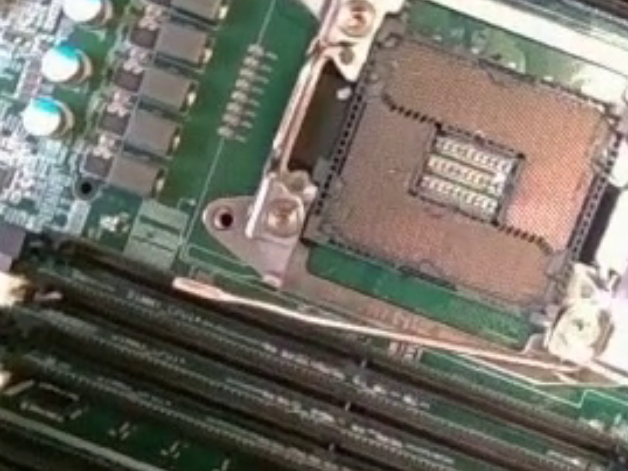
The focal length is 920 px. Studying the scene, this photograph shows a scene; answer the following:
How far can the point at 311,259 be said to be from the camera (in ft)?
0.680

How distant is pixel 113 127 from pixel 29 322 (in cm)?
4.8

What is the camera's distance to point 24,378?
0.661ft

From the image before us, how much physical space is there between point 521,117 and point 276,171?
55mm

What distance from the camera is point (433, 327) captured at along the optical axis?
20.7 centimetres

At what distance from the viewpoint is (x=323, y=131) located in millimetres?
207

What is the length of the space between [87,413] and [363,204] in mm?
79

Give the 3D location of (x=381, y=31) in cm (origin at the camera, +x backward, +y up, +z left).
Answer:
(-20.3, 4.4, -1.5)

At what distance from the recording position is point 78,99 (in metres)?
0.208

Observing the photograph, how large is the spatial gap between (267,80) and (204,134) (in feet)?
0.061

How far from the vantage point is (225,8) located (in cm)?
20.6

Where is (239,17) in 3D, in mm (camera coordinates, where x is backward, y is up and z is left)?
(-207, 49, 17)

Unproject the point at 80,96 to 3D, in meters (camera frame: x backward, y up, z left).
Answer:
(-0.208, 0.031, 0.053)

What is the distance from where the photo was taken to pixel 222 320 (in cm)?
20.5

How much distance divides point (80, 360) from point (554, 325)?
106 mm

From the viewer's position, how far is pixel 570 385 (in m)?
0.207

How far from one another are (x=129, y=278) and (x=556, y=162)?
3.86 inches

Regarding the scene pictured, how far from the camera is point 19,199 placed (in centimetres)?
21.0
